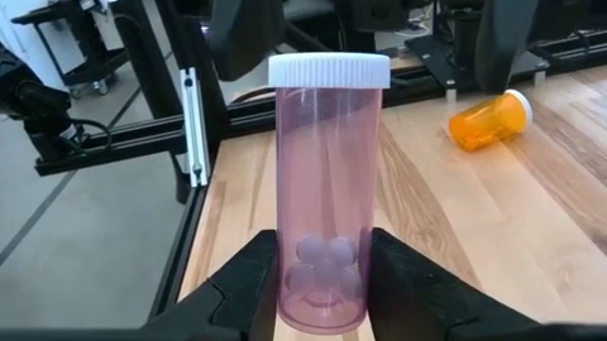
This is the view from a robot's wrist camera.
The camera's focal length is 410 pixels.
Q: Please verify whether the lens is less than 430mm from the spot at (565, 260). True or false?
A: true
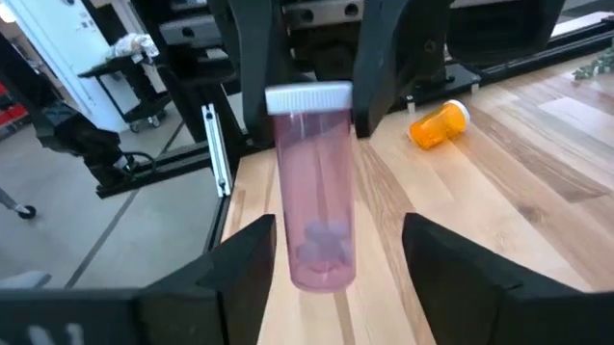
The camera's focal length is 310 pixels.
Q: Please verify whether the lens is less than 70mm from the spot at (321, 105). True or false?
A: false
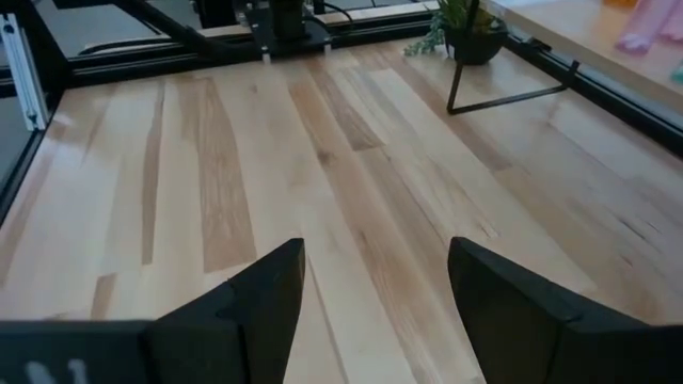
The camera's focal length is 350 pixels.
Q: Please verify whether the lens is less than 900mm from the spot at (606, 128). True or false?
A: true
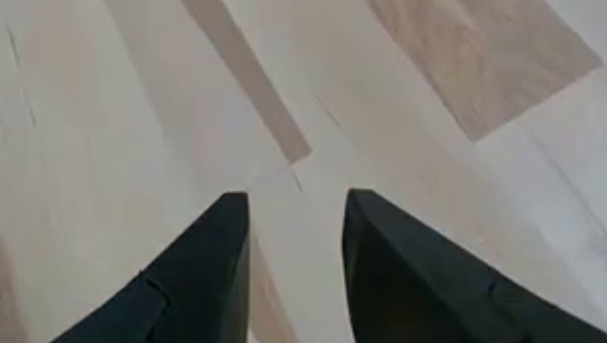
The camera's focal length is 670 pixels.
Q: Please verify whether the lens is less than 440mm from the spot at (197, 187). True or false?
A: true
